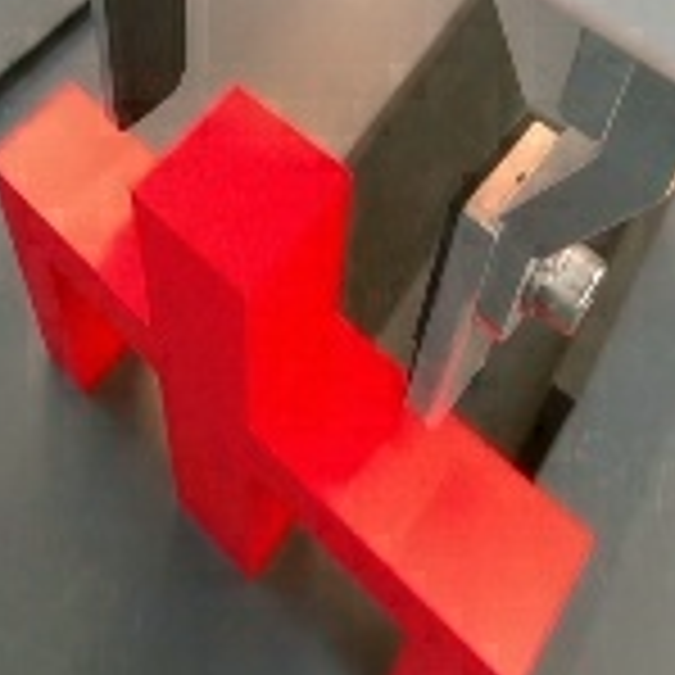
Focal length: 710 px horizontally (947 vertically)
> how far apart pixel x=627, y=432 and pixel x=29, y=106
[A] 0.073 meters [B] 0.133 meters [C] 0.241 meters
[C] 0.241 meters
> how far apart pixel x=464, y=414 and pixel x=360, y=265
[A] 0.047 meters [B] 0.076 meters [C] 0.030 meters [D] 0.122 meters
[A] 0.047 meters
> how far apart pixel x=97, y=668 and pixel x=523, y=11
[A] 0.080 meters [B] 0.148 meters [C] 0.274 meters [D] 0.506 meters
[C] 0.274 meters
> What's the distance to pixel x=464, y=414 from the camera position?
[A] 0.108 meters [B] 0.479 meters [C] 1.010 meters [D] 0.227 meters
[D] 0.227 meters
